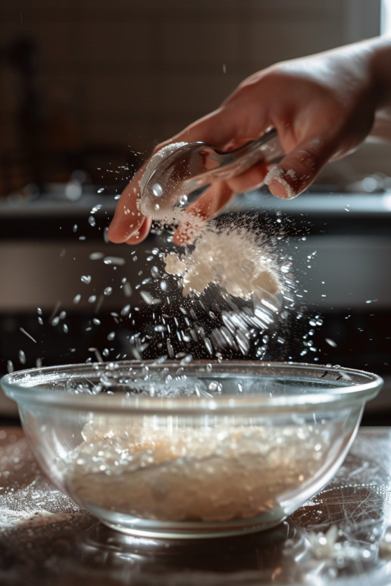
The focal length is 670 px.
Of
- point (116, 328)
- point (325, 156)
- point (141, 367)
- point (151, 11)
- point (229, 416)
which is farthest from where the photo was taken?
point (151, 11)

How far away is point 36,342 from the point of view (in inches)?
73.9

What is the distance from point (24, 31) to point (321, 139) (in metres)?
2.11

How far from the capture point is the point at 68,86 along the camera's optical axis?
8.68ft

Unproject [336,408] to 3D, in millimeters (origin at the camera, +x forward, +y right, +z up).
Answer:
(449, 94, -77)

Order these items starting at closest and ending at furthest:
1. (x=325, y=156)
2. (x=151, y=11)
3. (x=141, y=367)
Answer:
1. (x=141, y=367)
2. (x=325, y=156)
3. (x=151, y=11)

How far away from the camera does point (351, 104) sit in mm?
928

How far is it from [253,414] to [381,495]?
0.23 meters

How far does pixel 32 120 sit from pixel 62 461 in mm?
2371

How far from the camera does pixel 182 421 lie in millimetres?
424

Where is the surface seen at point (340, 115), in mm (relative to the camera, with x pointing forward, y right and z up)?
(909, 196, 241)

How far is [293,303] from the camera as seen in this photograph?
795mm

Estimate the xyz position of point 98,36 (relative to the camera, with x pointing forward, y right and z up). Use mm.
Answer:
(2637, -381, 1009)

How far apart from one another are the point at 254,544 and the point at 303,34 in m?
2.53

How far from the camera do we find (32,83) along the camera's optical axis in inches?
105

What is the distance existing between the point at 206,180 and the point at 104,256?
89cm

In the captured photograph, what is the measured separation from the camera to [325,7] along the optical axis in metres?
2.63

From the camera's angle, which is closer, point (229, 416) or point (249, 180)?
point (229, 416)

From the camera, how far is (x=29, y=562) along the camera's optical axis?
1.42 ft

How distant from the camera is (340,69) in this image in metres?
0.96

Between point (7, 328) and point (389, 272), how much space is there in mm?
1063

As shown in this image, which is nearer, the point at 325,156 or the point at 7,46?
the point at 325,156

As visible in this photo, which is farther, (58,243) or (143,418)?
(58,243)
